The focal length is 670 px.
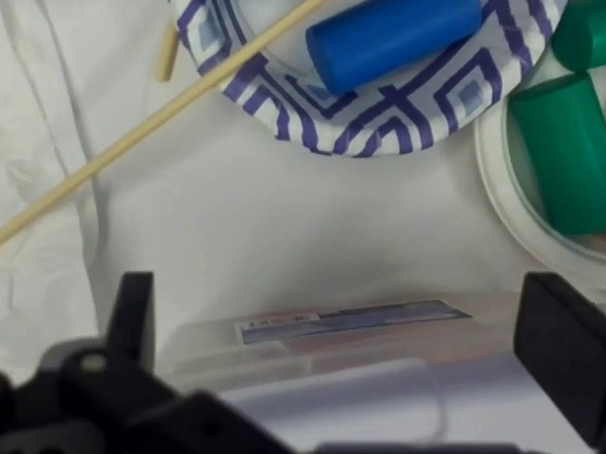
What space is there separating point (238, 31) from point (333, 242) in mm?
97

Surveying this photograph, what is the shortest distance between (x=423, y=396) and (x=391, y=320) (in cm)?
7.2

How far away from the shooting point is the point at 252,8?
267mm

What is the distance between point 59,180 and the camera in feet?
0.852

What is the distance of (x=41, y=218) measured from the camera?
0.253 meters

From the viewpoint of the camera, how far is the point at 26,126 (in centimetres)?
25.5

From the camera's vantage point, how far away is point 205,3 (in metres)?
0.233

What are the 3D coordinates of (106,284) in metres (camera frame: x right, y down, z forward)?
(-0.083, 0.025, 0.278)

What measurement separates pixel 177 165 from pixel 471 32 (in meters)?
0.125

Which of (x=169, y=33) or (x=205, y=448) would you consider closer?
(x=205, y=448)

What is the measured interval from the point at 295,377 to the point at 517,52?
152 millimetres

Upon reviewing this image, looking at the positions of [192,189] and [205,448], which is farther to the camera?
[192,189]

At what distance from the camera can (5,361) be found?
25.9 centimetres

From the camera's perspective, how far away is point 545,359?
15.4cm

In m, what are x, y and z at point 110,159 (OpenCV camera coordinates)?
(-0.070, -0.025, 0.239)

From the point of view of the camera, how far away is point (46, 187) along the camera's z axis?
25.9 cm

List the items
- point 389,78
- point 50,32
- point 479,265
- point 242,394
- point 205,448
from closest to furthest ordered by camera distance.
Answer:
point 205,448 < point 242,394 < point 50,32 < point 389,78 < point 479,265

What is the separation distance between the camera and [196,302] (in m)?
0.287

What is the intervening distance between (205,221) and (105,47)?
0.082 meters

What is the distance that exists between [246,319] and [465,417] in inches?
4.76

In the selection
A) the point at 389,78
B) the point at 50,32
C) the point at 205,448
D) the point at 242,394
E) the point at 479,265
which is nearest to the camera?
the point at 205,448

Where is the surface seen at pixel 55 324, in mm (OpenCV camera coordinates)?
(-98, 39, 257)
